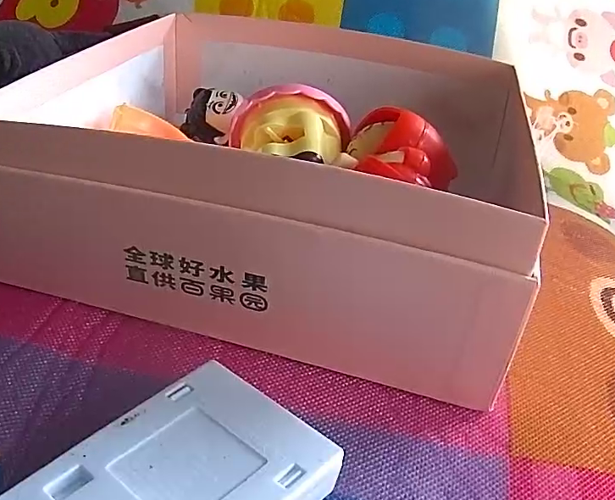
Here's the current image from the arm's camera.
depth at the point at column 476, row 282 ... 177 mm.
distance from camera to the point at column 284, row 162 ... 175 mm.
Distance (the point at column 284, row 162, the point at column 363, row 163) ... 74 mm.
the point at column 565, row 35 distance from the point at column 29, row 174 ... 347 mm.
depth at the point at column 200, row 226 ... 188 mm.
